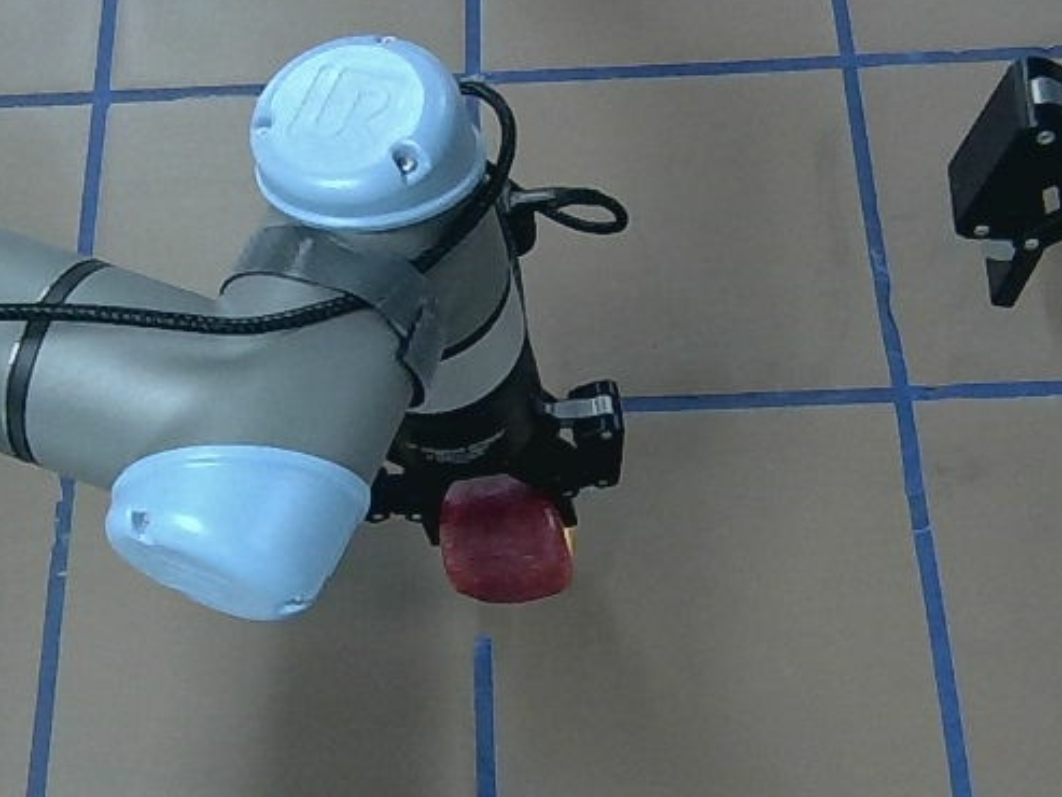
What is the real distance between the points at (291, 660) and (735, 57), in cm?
48.2
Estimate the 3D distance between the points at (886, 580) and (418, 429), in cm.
33.4
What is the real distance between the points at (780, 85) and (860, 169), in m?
0.08
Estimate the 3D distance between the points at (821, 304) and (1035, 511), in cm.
17.0
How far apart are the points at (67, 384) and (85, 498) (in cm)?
39.6
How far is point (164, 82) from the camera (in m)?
0.99
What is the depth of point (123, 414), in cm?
48.6
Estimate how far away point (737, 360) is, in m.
0.89
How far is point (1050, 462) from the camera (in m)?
0.85
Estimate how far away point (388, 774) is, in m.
0.80
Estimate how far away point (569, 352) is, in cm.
89.8
